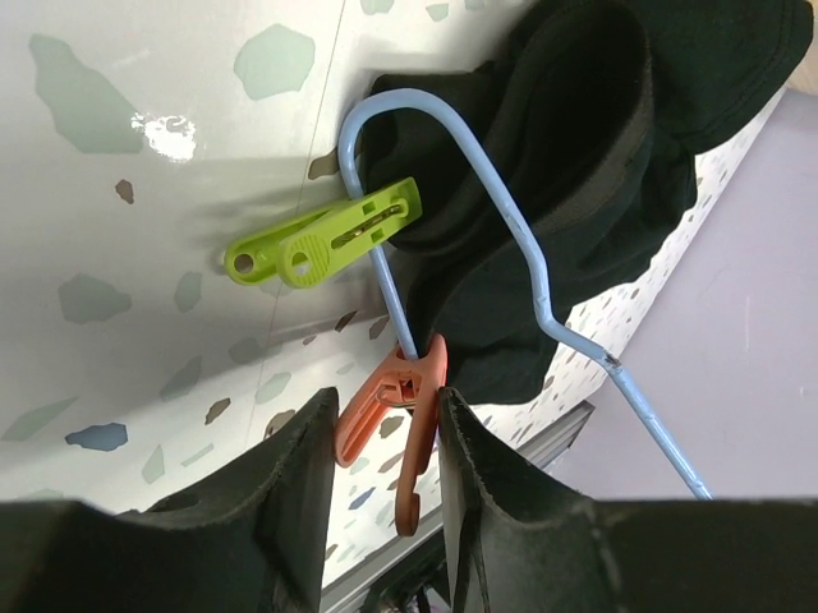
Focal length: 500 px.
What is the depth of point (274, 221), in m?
0.129
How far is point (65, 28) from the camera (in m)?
0.079
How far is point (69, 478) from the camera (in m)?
0.127
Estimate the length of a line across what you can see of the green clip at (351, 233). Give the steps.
True size ≈ 5.5 cm
Opposite edges: (232, 279), (421, 207)
Apparent size = √((421 - 232)² + (279 - 207)²) = 202 px
